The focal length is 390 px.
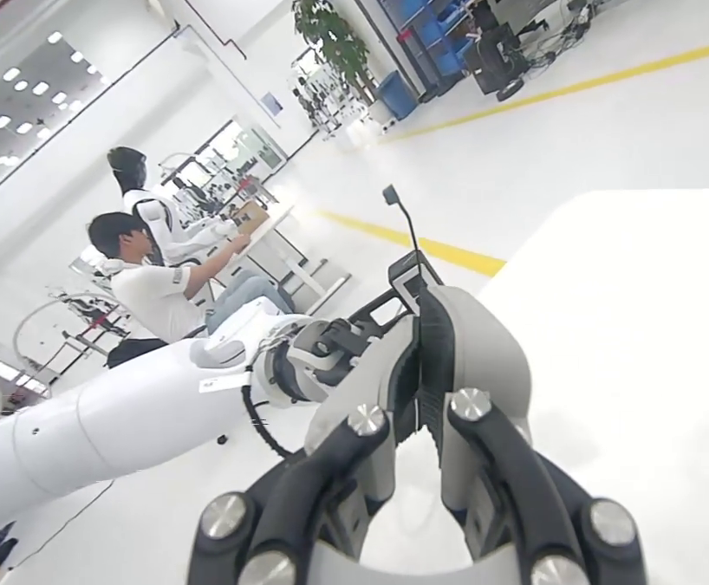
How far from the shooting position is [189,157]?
5.932 m

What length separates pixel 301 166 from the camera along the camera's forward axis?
6213mm

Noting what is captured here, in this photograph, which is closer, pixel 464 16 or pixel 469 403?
pixel 469 403

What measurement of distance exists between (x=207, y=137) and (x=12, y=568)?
5281 millimetres

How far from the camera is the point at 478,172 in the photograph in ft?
8.635

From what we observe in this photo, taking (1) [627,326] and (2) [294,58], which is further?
(2) [294,58]

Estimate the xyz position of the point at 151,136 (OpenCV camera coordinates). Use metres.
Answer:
(-2.730, -2.142, 6.038)

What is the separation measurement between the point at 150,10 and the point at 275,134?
2.081 metres

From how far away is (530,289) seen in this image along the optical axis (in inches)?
18.29

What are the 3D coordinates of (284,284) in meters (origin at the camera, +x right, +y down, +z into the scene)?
(-0.593, -0.058, 3.679)

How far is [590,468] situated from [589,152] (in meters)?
2.056

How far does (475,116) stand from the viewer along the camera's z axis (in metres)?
3.499

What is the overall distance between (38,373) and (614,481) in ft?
19.839

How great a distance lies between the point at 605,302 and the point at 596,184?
160.7 centimetres

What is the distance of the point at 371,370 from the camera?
0.100m

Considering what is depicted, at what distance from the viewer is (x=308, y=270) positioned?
361.3 cm

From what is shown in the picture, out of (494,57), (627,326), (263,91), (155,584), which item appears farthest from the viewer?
(263,91)

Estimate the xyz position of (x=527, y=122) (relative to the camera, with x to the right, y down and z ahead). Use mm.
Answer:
(1235, -1198, 2612)

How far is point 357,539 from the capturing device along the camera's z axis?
0.082 m

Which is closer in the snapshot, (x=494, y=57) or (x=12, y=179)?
(x=494, y=57)

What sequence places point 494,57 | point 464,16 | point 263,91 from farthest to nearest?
point 263,91
point 464,16
point 494,57

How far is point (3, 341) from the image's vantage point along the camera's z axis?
5.298 m

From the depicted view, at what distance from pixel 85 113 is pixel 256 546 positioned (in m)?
6.971
